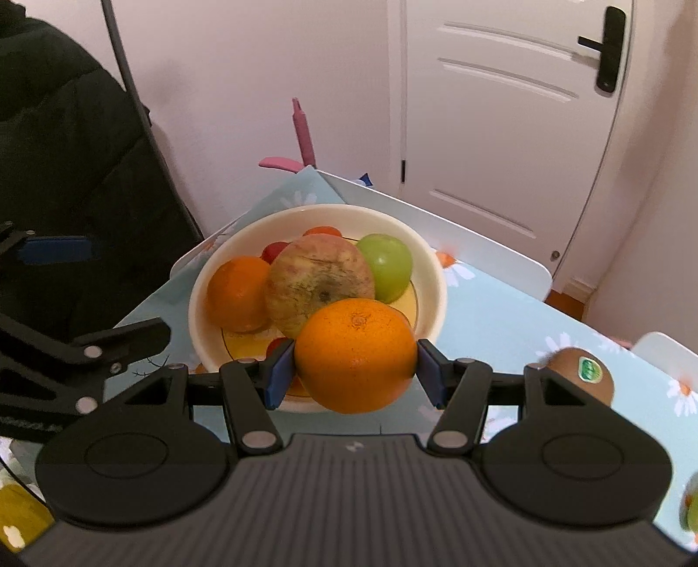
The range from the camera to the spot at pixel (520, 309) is 25 cm.
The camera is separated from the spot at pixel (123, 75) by 31 cm.
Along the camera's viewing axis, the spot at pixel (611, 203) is 81 cm out.
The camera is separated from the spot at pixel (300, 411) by 18 cm.
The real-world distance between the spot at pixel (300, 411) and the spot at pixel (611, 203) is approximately 114 cm.
